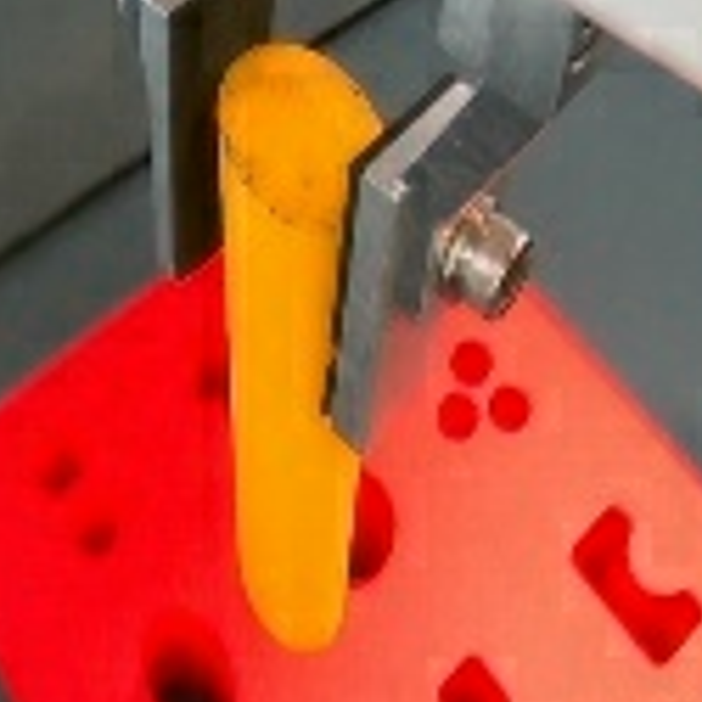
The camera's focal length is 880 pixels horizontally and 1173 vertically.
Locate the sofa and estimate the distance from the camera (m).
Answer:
sofa not found
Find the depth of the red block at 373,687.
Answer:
0.285m
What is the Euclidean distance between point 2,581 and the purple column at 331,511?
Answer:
not visible
